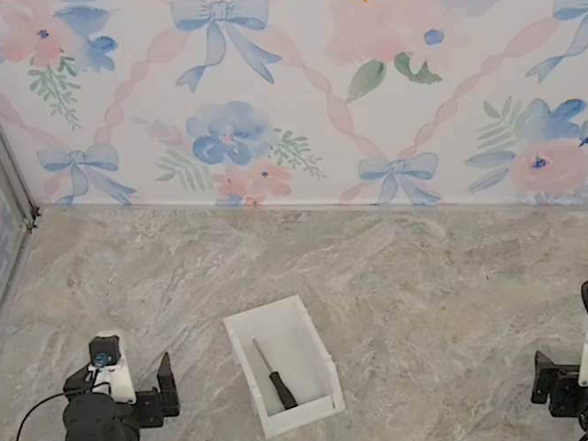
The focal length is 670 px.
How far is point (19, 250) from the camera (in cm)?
123.2
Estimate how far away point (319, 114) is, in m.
1.11
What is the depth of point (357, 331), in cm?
106.3
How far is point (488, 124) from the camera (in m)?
1.12
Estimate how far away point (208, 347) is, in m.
1.05
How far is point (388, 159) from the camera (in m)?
1.19
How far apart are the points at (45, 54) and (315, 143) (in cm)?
45.1
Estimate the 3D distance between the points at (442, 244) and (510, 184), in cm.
17.8
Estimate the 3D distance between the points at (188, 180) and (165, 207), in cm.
7.2
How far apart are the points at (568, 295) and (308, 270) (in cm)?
43.5
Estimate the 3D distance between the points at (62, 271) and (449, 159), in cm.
70.1
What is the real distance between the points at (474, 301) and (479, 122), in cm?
29.8
